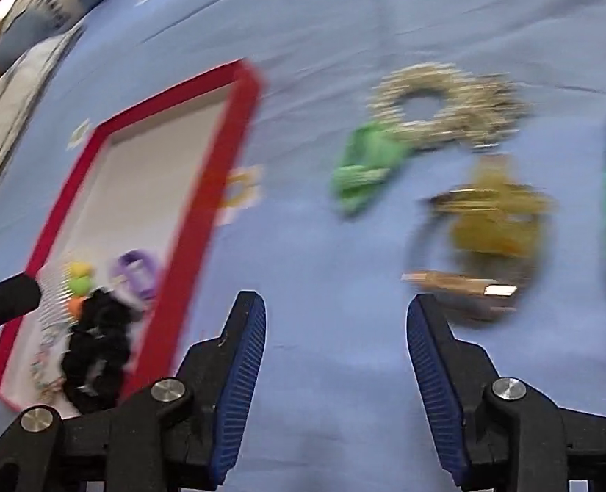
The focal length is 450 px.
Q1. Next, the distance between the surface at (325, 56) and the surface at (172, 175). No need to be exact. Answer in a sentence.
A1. The distance separating the surface at (325, 56) and the surface at (172, 175) is roughly 0.15 m.

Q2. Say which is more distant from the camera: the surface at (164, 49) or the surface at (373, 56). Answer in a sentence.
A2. Comparing how far the surface at (164, 49) and the surface at (373, 56) are from the camera, the farther is the surface at (164, 49).

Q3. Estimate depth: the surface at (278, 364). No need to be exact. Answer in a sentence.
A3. Measured from the camera, the surface at (278, 364) is 0.21 m away.

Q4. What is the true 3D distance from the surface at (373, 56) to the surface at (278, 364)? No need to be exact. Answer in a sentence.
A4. The vector from the surface at (373, 56) to the surface at (278, 364) has a length of 0.20 m.

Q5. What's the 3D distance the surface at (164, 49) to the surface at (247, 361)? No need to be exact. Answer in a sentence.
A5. Measured point to point, the surface at (164, 49) and the surface at (247, 361) are 0.48 m apart.

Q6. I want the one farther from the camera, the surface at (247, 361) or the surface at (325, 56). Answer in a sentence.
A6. When the surface at (247, 361) and the surface at (325, 56) are compared by camera distance, the farther is the surface at (325, 56).

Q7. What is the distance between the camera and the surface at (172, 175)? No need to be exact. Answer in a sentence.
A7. From the viewpoint of this photo, the surface at (172, 175) is 0.34 m away.

